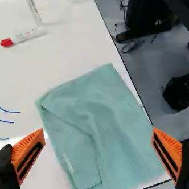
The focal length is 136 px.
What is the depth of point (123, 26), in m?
1.499
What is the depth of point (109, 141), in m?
0.254
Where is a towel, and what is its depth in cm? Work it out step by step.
Location: (94, 110)
Edge pixels: (56, 155), (145, 115)
Size in pixels = √((145 - 56)² + (155 - 115)²) = 98 px
Actual size ≈ 19.7 cm
Depth = focal length × actual size / size in pixels = 136 × 19.7 / 98 = 27.3 cm
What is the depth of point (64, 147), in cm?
26.4
